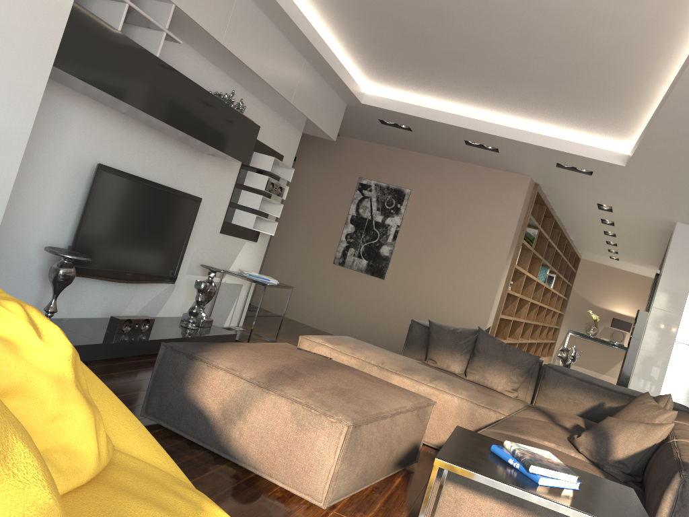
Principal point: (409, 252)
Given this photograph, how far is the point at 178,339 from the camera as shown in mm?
4178

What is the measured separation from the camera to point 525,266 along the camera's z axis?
26.2ft

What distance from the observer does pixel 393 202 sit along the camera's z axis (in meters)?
7.41

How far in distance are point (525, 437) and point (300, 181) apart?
580cm

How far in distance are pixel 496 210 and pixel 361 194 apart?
1768mm

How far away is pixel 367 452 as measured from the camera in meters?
2.51

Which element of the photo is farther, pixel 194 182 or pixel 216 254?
pixel 216 254

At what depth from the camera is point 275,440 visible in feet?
7.97

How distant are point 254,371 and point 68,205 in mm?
1819

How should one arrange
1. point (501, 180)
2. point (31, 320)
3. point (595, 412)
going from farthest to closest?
point (501, 180), point (595, 412), point (31, 320)

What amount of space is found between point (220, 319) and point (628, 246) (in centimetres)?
689

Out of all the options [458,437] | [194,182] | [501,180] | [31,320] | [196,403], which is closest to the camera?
[31,320]

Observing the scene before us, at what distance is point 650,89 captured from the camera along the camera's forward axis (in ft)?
13.2

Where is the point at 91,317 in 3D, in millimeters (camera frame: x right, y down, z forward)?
(-2143, 437, 3991)

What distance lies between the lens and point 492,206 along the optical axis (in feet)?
22.9

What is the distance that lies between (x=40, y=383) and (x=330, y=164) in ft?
22.7

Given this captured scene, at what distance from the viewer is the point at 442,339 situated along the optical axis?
433cm

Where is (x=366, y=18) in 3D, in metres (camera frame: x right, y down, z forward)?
(-0.31, -1.69, 4.27)

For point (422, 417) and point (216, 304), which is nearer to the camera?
point (422, 417)

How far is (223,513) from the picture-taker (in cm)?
134

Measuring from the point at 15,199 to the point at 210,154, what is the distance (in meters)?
1.63

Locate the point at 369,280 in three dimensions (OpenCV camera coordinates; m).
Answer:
(-0.50, 0.35, 7.41)

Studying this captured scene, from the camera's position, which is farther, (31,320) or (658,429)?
(658,429)
